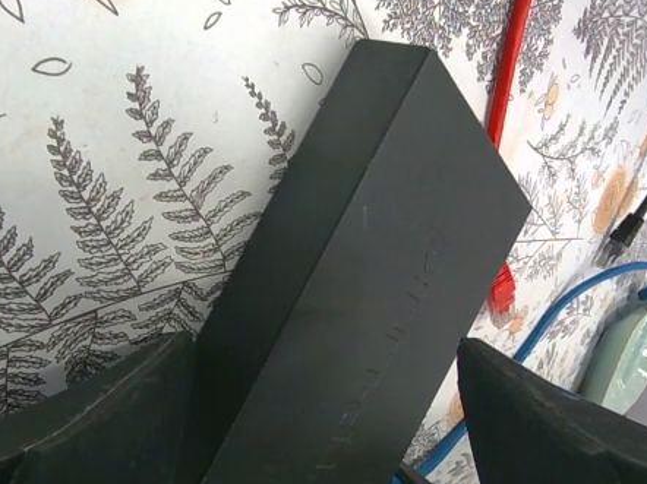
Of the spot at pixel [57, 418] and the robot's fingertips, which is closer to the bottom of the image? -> The spot at pixel [57, 418] is closer to the bottom edge than the robot's fingertips.
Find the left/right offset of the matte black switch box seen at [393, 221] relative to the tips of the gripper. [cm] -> 1.9 cm to the right or so.
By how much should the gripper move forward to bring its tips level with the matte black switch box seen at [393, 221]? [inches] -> 1.2 in.
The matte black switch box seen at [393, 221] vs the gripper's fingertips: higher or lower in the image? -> In the image, the matte black switch box seen at [393, 221] appears higher than the gripper's fingertips.
